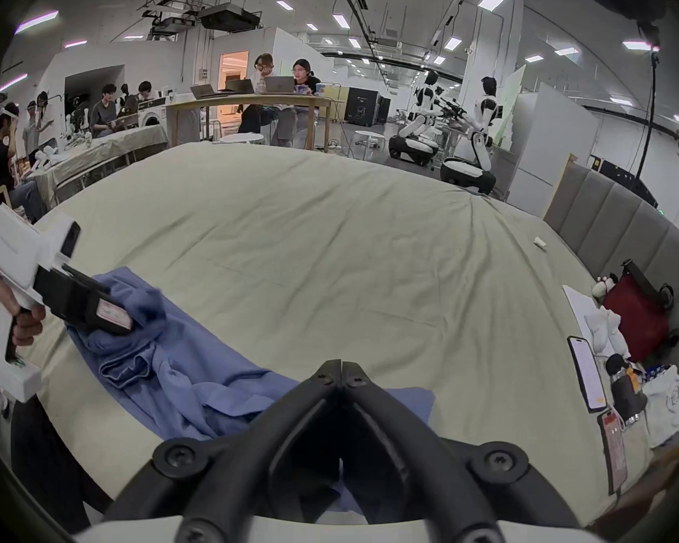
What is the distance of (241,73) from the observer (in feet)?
16.082

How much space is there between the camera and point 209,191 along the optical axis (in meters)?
0.520

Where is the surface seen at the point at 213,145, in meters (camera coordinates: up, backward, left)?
(0.645, -0.963, 0.658)

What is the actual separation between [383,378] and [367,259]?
0.679 feet

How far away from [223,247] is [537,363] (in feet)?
1.783

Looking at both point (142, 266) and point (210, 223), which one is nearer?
point (142, 266)

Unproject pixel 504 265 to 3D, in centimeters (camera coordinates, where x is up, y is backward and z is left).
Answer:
(1.1, -44.2, -37.8)

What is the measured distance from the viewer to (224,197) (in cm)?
49.8

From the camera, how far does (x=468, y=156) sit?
288.2cm

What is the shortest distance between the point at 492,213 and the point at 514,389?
2.237 feet

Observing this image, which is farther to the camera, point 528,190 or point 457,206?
point 528,190

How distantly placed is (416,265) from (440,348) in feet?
0.548

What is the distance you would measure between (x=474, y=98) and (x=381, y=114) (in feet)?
12.239

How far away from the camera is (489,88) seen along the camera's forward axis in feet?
5.733

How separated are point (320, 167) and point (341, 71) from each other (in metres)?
8.250

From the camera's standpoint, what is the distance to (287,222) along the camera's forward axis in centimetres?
44.0

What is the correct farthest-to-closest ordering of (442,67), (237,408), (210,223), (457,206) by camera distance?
(442,67)
(457,206)
(210,223)
(237,408)

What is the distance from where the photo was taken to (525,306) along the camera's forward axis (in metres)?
0.343

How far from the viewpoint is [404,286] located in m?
0.348

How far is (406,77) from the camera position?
564.0 centimetres

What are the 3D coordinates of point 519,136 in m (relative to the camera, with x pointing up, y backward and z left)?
(1.771, -2.066, -2.387)

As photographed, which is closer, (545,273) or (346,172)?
(545,273)

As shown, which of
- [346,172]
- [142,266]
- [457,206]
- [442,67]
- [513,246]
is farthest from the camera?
[442,67]
